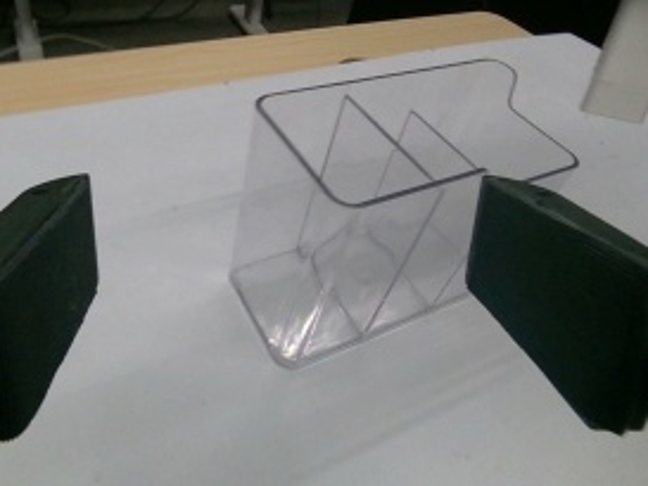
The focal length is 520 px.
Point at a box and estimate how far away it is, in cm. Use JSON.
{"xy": [392, 212], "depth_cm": 16.4}
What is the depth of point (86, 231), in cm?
9.5
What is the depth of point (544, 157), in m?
0.225
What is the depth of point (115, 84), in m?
0.398
